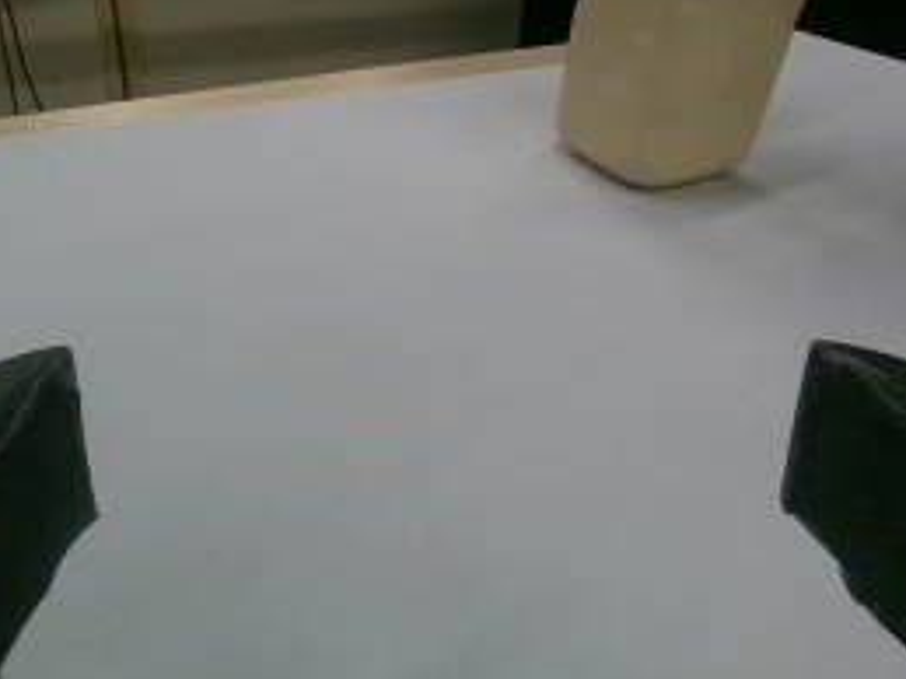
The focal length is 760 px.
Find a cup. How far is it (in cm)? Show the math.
Location: (687, 15)
Endpoints: (570, 34), (775, 77)
Apparent span = √((775 - 570)² + (77 - 34)²) = 209 px
Actual span ≈ 9.8 cm
Depth = focal length × actual span / apparent span = 760 × 9.8 / 209 = 35.6 cm
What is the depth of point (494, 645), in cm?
17.6
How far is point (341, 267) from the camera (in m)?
0.309
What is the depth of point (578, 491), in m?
0.215
